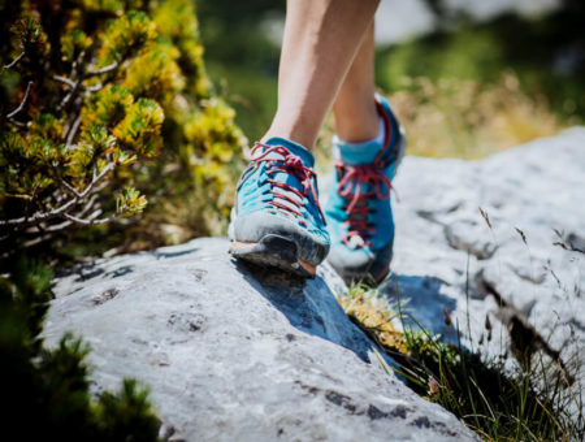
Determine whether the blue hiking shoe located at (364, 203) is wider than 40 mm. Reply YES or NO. YES
